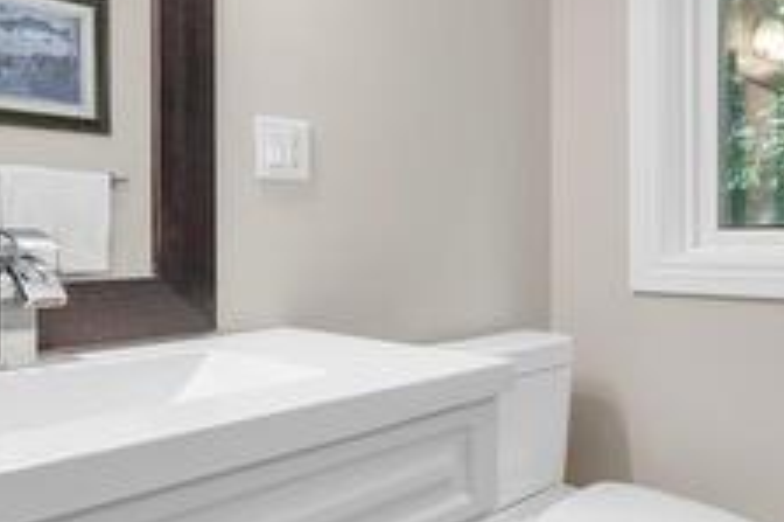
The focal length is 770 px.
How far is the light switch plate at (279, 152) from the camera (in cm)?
139.1
